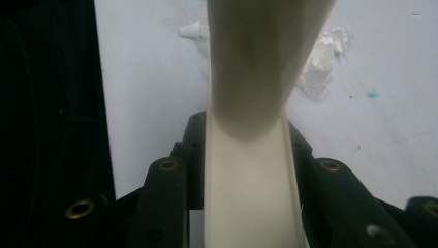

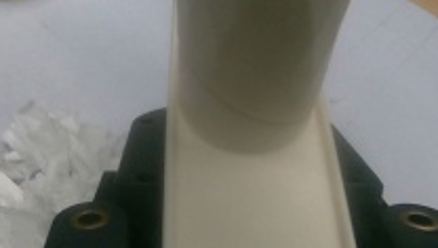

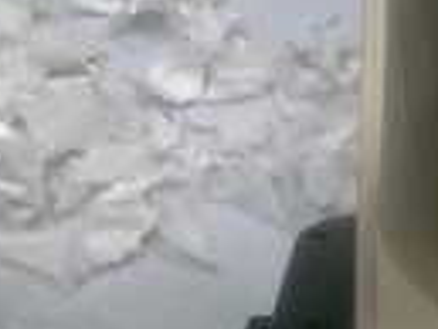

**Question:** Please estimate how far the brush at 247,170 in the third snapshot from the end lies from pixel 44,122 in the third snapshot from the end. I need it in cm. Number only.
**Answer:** 21.5

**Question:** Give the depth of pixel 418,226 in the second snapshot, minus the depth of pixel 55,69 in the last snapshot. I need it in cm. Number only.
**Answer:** -22.4

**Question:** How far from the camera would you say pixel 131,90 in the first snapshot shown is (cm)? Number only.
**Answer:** 18.0

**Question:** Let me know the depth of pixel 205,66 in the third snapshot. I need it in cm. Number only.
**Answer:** 29.9

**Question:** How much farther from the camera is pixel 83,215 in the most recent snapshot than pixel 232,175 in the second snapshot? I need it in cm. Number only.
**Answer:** 17.0

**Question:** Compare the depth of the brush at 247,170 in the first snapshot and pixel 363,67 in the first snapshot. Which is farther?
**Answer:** pixel 363,67 in the first snapshot

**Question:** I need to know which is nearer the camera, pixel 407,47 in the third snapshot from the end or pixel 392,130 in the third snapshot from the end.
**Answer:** pixel 392,130 in the third snapshot from the end

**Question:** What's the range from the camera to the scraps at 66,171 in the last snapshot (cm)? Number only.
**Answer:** 26.3

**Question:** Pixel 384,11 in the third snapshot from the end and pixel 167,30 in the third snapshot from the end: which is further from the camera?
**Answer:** pixel 384,11 in the third snapshot from the end

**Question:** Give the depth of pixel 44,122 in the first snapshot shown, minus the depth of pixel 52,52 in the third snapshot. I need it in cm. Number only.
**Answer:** -9.8

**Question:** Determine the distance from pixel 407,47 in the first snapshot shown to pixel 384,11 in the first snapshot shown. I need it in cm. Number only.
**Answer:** 5.6

